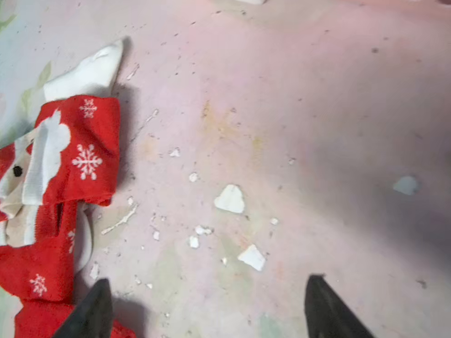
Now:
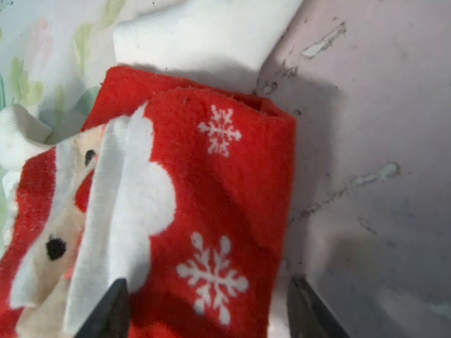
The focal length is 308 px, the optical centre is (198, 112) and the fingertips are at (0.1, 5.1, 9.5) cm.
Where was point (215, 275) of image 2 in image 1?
[88, 160]
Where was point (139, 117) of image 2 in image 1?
[55, 112]
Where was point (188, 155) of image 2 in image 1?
[74, 115]
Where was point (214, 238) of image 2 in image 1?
[86, 145]
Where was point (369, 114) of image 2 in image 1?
[148, 94]
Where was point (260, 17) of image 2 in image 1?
[105, 66]
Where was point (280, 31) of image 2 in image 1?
[114, 70]
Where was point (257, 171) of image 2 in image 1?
[104, 119]
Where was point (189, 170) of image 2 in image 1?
[75, 123]
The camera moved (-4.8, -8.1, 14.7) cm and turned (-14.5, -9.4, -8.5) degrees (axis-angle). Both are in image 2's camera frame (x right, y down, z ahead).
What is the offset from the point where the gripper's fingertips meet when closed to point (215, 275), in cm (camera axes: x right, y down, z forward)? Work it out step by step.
Same point in image 1: (88, 160)
Lens distortion: small
Corrected for the turn = (88, 160) rotated by (14.5, 9.4, 8.5) degrees = (143, 69)
Parallax in y = 69 - 275 = -206 px
Pixels from centre = 69 - 112 = -43 px
Depth = (focal length * move down - pixels from centre * move ahead) / parallax = (308 * (-8.1) - (-43) * 14.7) / (-206) = (-2494.8 - (-632.1)) / (-206) = -1862.7 / (-206) = 9.0 cm
Right of the camera: about 0.5 cm
Down from the camera: about 4.4 cm
From the fingertips = (right, down, depth) - fingertips = (0.5, 4.4, 9.0) - (0.1, 5.1, 9.5) = (0.4, -0.7, -0.5) cm
Between the fingers? yes
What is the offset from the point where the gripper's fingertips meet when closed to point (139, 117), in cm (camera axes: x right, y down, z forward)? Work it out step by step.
Same point in image 1: (55, 112)
Lens distortion: small
Corrected for the turn = (55, 112) rotated by (14.5, 9.4, 8.5) degrees = (116, 17)
Parallax in y = 17 - 117 = -100 px
Pixels from centre = 17 - 112 = -95 px
Depth = (focal length * move down - pixels from centre * move ahead) / parallax = (308 * (-8.1) - (-95) * 14.7) / (-100) = (-2494.8 - (-1396.5)) / (-100) = -1098.3 / (-100) = 11.0 cm
Right of the camera = (x - centre x) * depth / focal length = (139 - 198) * 11.0 / 308 = -2.1 cm
Down from the camera = (y - centre y) * depth / focal length = (117 - 112) * 11.0 / 308 = 0.2 cm
From the fingertips = (right, down, depth) - fingertips = (-2.1, 0.2, 11.0) - (0.1, 5.1, 9.5) = (-2.2, -4.9, 1.5) cm
Between the fingers? no
